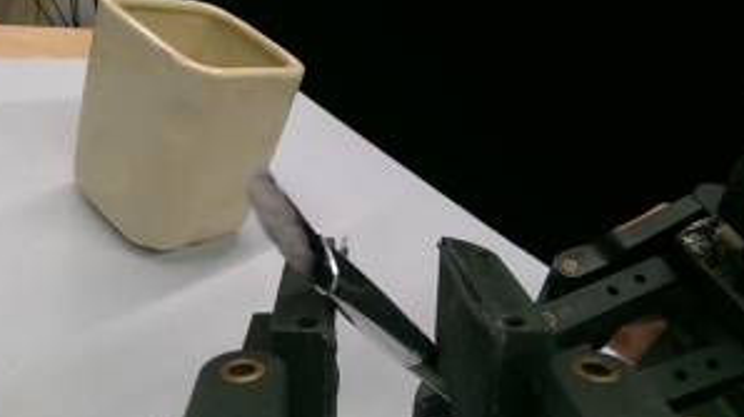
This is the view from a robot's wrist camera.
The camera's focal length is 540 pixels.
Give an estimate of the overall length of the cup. approximately 13.4 cm
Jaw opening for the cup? approximately 9.5 cm
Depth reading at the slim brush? approximately 9.0 cm
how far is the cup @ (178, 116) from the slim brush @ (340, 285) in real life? approximately 17.0 cm
